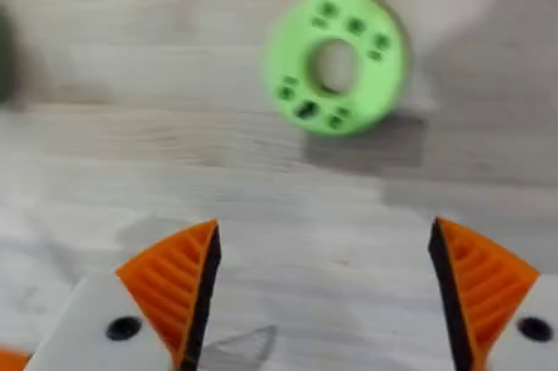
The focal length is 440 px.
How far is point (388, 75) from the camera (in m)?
0.271
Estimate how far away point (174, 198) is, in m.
0.376
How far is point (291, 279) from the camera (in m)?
0.377
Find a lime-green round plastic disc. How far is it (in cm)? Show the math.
Location: (356, 22)
Opposite edges: (266, 67), (405, 67)
Size in the image = 405 - 266 = 139 px
Physical size ≈ 9.0 cm
Depth = focal length * physical size / size in the image = 440 * 9.0 / 139 = 28.5 cm
